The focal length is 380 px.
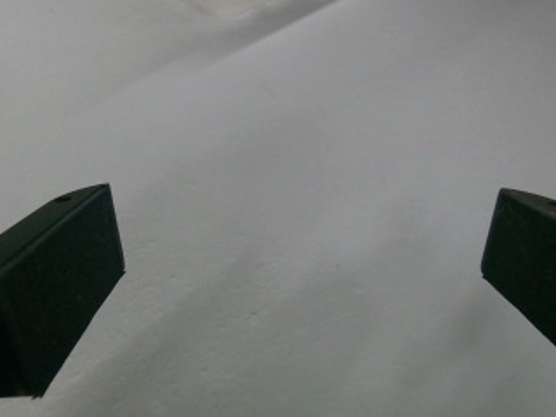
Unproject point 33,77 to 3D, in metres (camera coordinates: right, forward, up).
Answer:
(-0.120, 0.183, 0.064)

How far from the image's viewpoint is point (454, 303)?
0.125m

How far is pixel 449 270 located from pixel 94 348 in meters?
0.120

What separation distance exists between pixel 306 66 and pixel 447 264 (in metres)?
0.113

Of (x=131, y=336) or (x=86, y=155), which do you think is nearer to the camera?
(x=131, y=336)

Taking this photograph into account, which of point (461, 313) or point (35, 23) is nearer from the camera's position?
point (461, 313)

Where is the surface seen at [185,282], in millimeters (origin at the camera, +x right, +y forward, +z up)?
(-32, 130, -25)

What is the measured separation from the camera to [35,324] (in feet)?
0.208

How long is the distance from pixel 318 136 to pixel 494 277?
0.303 feet

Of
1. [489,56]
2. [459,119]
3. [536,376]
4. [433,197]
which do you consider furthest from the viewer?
[489,56]

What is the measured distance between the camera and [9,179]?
15.3 centimetres

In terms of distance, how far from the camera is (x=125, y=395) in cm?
11.2

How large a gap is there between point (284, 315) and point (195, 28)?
159 millimetres

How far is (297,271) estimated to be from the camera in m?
0.131

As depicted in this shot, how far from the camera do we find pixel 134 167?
0.155 metres

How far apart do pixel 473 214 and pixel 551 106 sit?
7.4cm

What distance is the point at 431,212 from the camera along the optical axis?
0.466 feet

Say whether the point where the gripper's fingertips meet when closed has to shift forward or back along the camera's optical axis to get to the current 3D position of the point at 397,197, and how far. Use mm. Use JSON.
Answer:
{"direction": "forward", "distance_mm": 34}

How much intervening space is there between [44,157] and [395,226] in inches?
5.75

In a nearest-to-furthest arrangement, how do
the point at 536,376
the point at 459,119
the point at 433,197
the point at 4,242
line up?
the point at 4,242 < the point at 536,376 < the point at 433,197 < the point at 459,119

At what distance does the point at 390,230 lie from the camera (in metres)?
0.139

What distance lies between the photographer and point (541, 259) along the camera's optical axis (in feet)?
0.250

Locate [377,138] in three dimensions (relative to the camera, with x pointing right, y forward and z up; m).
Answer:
(0.042, 0.161, 0.030)

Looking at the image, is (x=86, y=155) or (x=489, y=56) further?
(x=489, y=56)

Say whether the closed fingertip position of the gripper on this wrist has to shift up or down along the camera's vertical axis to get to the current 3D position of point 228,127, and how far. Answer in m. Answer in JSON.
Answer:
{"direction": "up", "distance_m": 0.037}

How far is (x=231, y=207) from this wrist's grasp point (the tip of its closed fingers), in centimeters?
4.2

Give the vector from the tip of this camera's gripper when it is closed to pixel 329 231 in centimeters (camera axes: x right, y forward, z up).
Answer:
(0.9, 2.7, -0.7)
